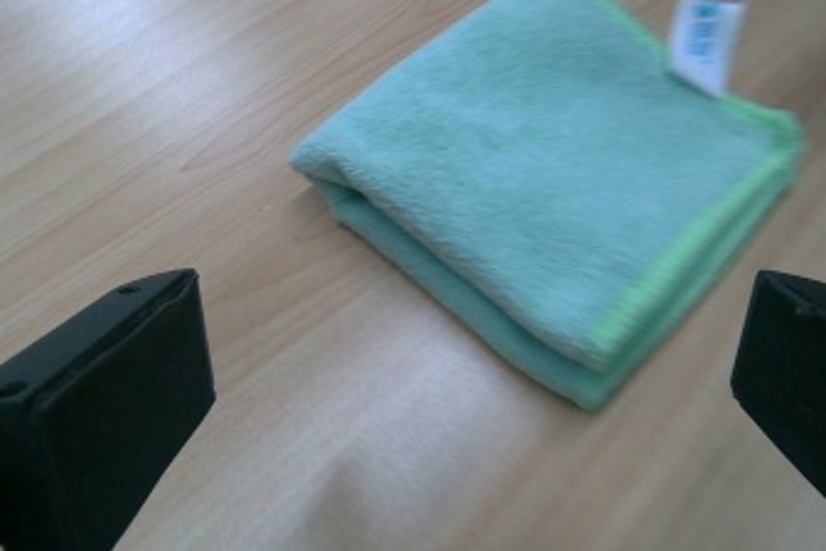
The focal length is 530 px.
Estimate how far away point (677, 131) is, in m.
0.174
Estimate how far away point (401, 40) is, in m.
0.229
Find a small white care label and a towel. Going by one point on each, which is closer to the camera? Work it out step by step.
Small white care label: pixel (696, 35), depth ≈ 18.0 cm
Towel: pixel (559, 185), depth ≈ 15.9 cm
Compare the depths: 15.9 < 18.0
Closer to the camera: towel
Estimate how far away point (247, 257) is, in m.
0.178
